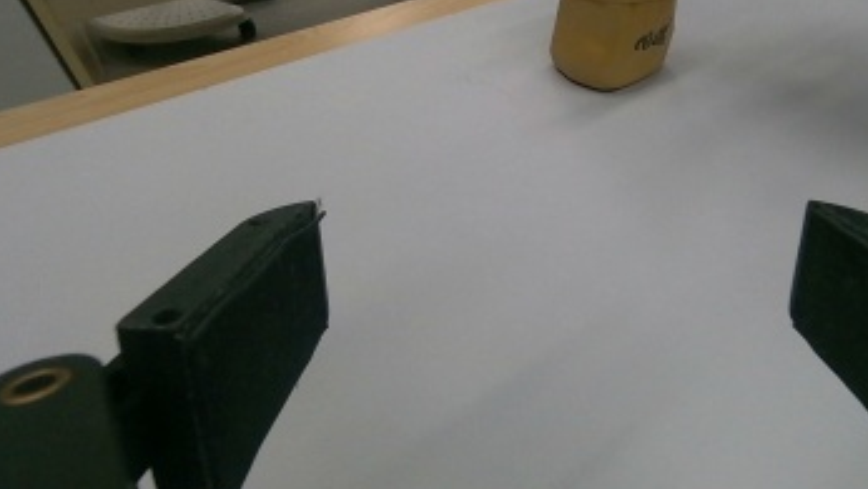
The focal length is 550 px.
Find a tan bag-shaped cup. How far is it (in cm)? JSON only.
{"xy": [613, 26], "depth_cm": 33.4}
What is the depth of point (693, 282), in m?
0.242
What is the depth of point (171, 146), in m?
0.321
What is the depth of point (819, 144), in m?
0.318
